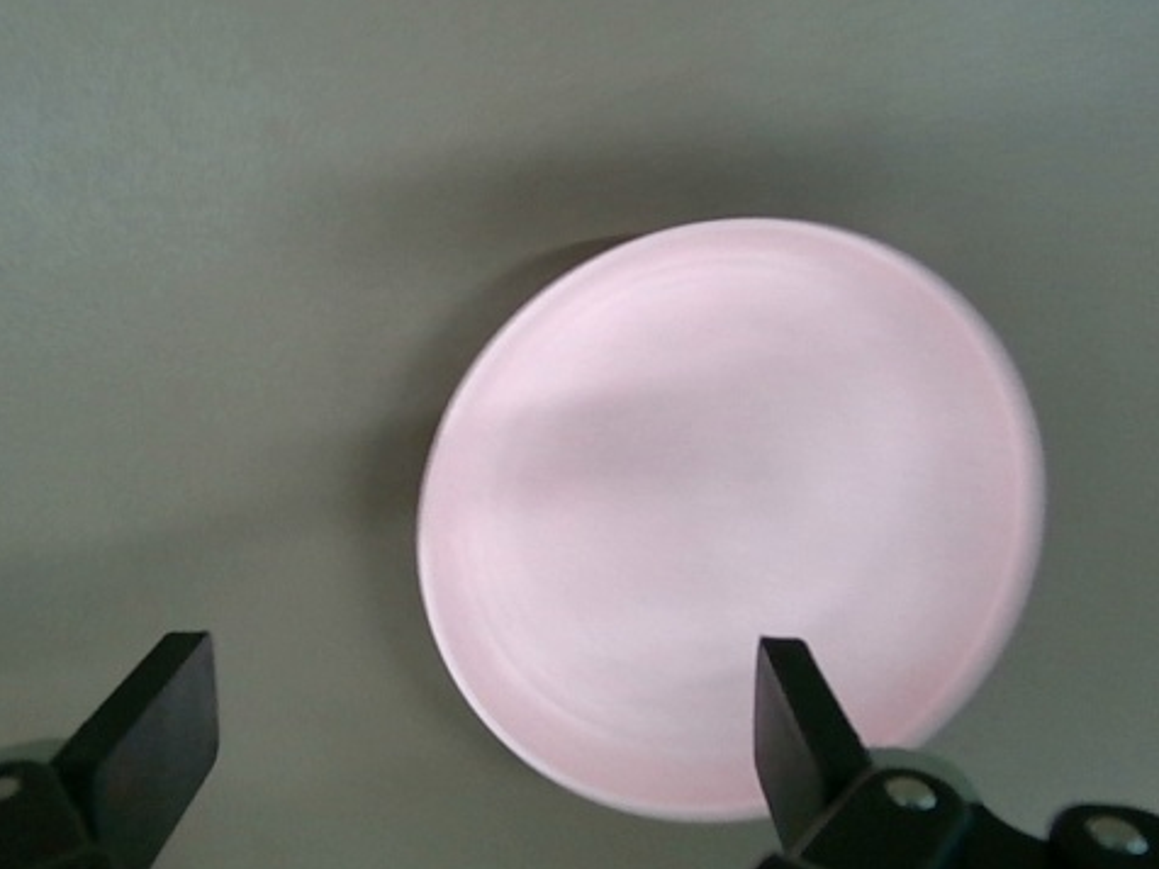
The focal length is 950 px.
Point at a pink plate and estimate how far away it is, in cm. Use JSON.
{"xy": [734, 509], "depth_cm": 32.8}
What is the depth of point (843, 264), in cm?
30.5
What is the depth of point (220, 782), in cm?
32.0
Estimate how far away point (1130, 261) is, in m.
0.338
